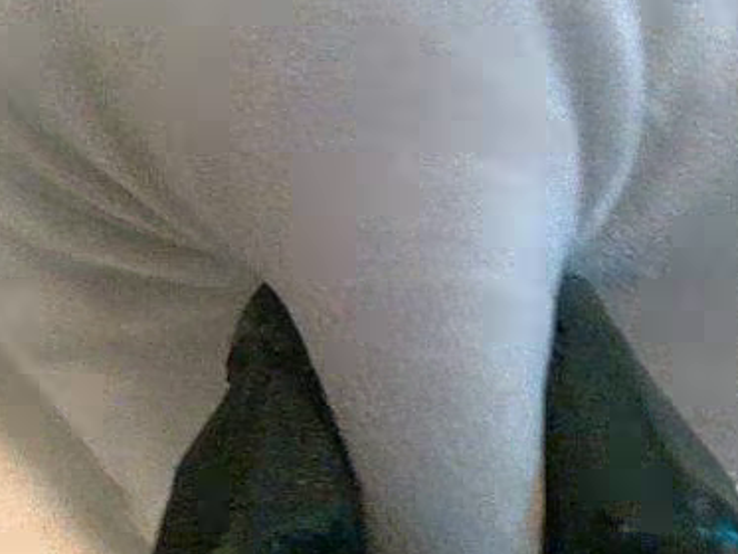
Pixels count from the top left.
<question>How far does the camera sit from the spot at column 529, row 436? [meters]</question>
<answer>0.064 m</answer>
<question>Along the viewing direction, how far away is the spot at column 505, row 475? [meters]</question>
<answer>0.063 m</answer>
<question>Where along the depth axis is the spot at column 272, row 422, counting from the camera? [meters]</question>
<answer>0.063 m</answer>
